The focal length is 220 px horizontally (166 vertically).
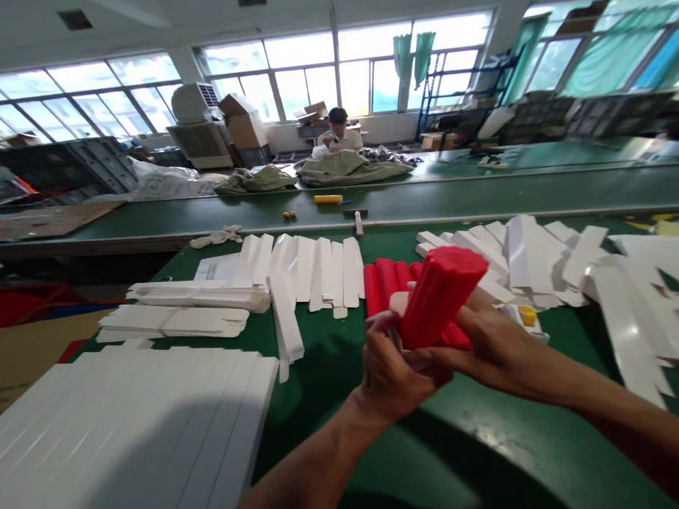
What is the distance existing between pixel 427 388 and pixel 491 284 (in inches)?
21.38

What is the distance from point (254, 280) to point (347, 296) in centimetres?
32.2

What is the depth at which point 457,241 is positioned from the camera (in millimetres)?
808

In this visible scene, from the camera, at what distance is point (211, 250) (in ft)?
3.14

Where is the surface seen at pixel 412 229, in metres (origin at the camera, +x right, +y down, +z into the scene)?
(0.330, -0.150, 0.982)

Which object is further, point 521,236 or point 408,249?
point 408,249

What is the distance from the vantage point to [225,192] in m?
1.56

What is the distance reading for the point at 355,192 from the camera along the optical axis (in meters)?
1.42

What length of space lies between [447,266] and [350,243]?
2.401 feet

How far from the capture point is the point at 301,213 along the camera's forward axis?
1.24 meters

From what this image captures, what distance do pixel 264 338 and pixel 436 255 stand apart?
0.57 meters

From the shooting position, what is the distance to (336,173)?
1486 millimetres

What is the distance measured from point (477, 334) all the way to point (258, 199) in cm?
167.7

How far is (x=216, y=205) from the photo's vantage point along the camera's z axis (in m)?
1.48

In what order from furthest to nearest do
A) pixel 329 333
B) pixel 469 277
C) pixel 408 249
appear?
pixel 408 249
pixel 329 333
pixel 469 277

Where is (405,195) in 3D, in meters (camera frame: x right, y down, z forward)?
(0.475, -0.564, 1.545)

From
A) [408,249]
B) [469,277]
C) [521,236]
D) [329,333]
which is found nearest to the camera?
[469,277]

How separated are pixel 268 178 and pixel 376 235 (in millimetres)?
995

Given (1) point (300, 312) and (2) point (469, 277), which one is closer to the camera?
(2) point (469, 277)

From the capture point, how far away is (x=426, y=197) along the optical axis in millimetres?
1552

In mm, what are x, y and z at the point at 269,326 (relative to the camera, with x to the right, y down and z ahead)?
(-194, 265, 608)

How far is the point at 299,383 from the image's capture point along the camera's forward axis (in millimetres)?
480
